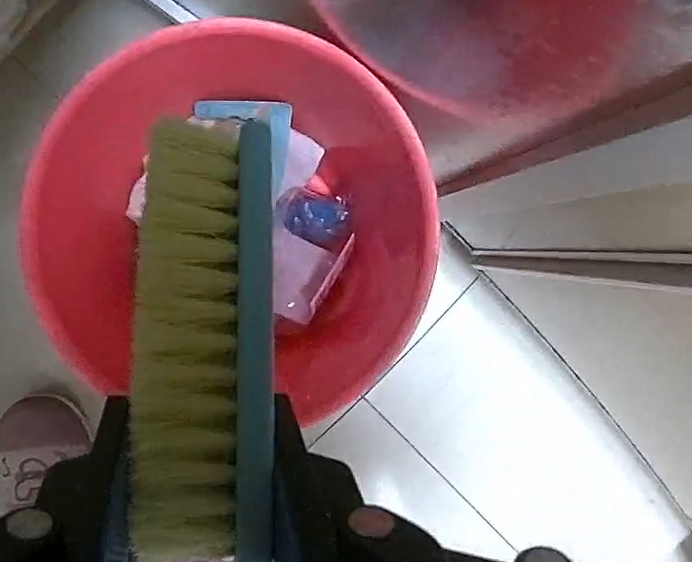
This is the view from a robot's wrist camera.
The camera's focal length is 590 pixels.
farthest of the scrubbing brush at pixel (194, 339) and the spot at (66, 40) - The spot at (66, 40).
the spot at (238, 302) observed depth - 10.2 cm.
the spot at (263, 389) distance from viewpoint - 9.7 cm.
measured depth of the spot at (236, 270) - 10.7 cm.
Euclidean distance the scrubbing brush at pixel (194, 339) to the spot at (238, 302) - 1.0 cm.
the spot at (297, 491) z distance from camera - 8.6 cm.
